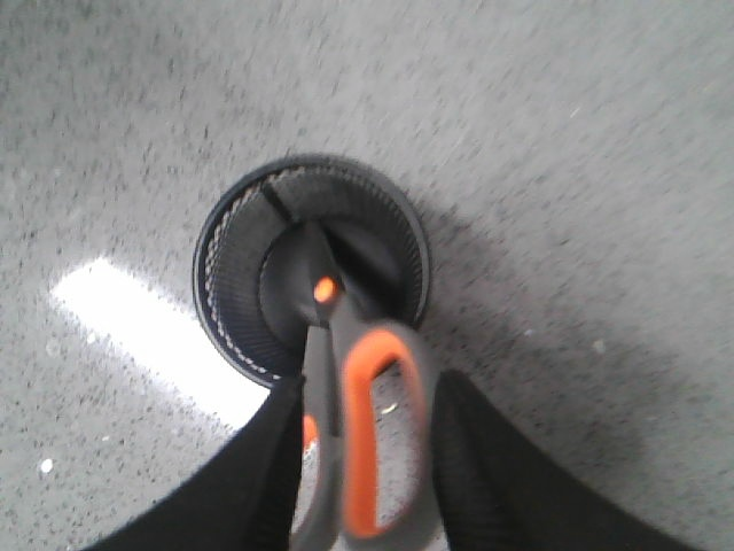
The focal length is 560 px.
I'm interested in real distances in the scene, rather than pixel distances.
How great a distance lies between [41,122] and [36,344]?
121mm

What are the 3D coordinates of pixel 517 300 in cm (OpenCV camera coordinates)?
(7.9, 2.0, 30.3)

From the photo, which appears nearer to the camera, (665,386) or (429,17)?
(665,386)

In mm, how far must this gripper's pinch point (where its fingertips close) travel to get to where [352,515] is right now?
24

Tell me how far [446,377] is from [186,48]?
0.905ft

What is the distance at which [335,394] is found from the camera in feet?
0.52

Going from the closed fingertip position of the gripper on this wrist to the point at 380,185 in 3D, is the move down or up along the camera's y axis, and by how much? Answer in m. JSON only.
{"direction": "up", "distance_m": 0.061}

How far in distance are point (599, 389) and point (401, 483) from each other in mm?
115

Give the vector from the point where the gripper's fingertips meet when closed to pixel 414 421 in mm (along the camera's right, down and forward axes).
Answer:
(22, 52, 181)

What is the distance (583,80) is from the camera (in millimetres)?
318

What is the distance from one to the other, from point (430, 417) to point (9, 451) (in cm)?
27.0

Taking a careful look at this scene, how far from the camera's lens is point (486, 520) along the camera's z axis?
86mm

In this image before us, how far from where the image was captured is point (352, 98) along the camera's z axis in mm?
315

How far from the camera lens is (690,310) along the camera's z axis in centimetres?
30.3

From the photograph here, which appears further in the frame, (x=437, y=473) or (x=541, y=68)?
(x=541, y=68)

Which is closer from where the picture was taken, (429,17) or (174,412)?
(174,412)

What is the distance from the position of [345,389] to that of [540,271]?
18.7 cm

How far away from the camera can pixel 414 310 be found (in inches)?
8.74

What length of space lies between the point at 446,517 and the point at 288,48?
0.27 meters

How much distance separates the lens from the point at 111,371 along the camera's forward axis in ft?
0.97

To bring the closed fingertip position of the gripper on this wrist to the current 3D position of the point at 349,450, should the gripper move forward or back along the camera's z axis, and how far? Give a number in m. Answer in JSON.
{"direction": "forward", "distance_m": 0.019}

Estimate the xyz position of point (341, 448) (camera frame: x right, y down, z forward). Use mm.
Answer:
(-8, 47, 144)

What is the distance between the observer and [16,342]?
29.8 centimetres

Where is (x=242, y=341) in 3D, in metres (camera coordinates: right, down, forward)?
(-0.052, 0.032, 0.227)

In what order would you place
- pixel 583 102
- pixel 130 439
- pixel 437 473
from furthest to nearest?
1. pixel 583 102
2. pixel 130 439
3. pixel 437 473

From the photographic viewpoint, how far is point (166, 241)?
0.30 meters

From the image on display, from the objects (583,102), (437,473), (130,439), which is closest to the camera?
(437,473)
